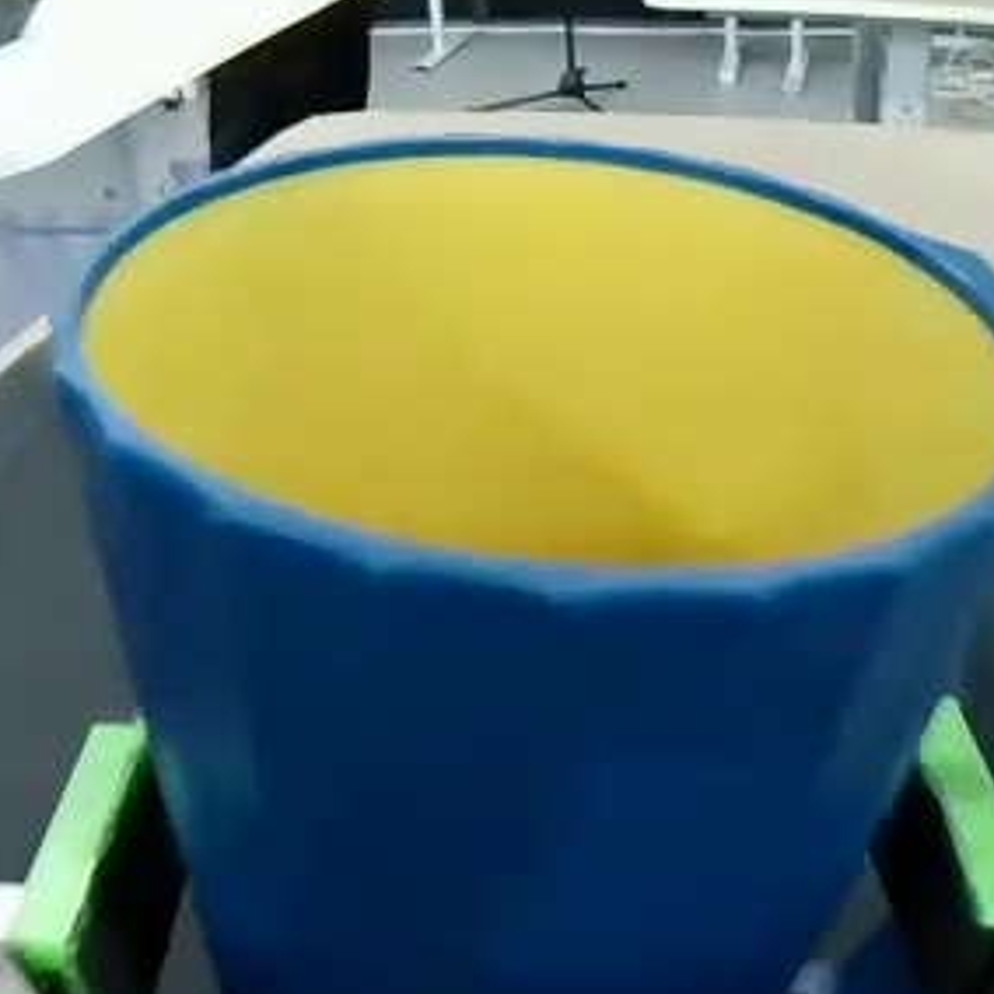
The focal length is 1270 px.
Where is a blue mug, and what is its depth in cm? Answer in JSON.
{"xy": [565, 495], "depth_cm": 13.6}
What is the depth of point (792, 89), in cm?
373.2
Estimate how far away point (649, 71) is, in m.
3.916
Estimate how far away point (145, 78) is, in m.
0.734
